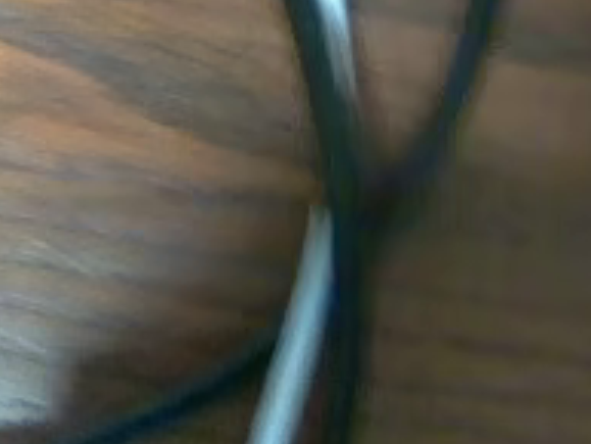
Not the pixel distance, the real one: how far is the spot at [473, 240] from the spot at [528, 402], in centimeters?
2.0 cm
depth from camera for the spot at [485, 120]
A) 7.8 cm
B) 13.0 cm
B) 13.0 cm
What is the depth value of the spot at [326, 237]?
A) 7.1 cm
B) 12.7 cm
B) 12.7 cm
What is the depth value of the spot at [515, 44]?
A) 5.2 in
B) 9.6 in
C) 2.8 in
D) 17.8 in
A) 5.2 in
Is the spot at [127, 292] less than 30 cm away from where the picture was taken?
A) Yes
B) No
A) Yes
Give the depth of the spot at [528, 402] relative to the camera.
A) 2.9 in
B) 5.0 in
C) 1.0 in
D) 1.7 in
B) 5.0 in
